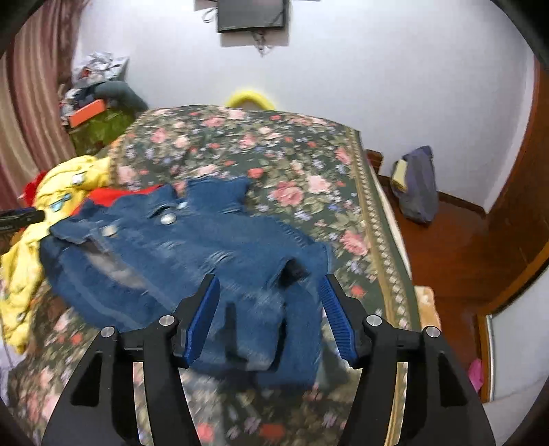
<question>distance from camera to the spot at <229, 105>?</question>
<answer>Roughly 120.5 cm</answer>
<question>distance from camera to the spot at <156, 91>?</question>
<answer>Roughly 118.3 cm</answer>
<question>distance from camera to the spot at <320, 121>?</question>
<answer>Roughly 58.2 cm</answer>
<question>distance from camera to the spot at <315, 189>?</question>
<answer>Roughly 43.0 cm</answer>
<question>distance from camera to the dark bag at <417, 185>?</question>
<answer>Roughly 102.8 cm</answer>
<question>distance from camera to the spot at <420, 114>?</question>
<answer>Roughly 93.5 cm</answer>
